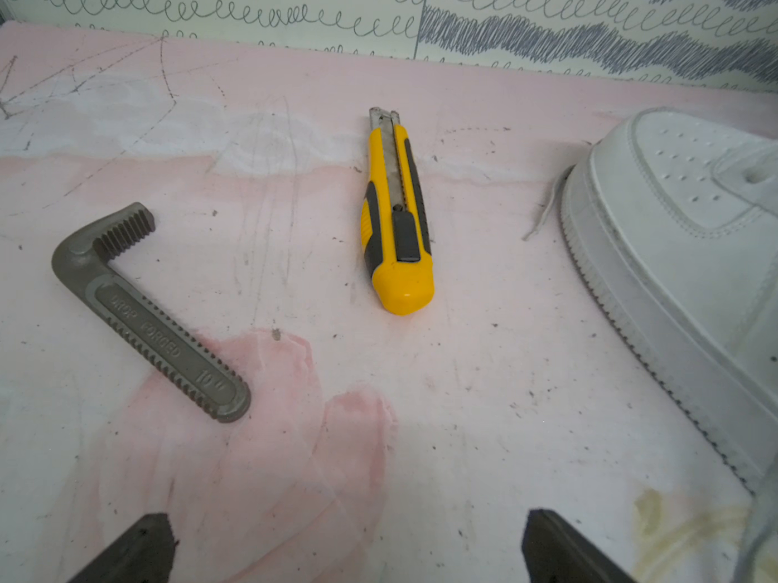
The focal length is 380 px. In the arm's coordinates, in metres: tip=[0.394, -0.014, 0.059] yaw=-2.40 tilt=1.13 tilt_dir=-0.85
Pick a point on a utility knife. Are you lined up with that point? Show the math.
Utility knife: pixel (396, 226)
Going straight down, the gripper lands at: (342, 559)
Gap right in the picture: about 0.025 m
Gap up in the picture: about 0.133 m
Picture right, in the arm's axes = (cos(yaw), sin(yaw)) = (cos(-2.40), sin(-2.40)) = (-0.737, -0.675)
Picture up, in the arm's axes = (-sin(yaw), cos(yaw)) = (0.675, -0.737)
Move = gap right * picture right + gap up * picture up = 0.025 * (-0.737, -0.675) + 0.133 * (0.675, -0.737) = (0.071, -0.115) m
Goal = tip + move = (0.394, -0.014) + (0.071, -0.115) = (0.465, -0.129) m
Distance to move = sqrt(0.071^2 + (-0.115)^2) = 0.135 m
Lined up (within 0.02 m)? 0.135 >= 0.02, so no
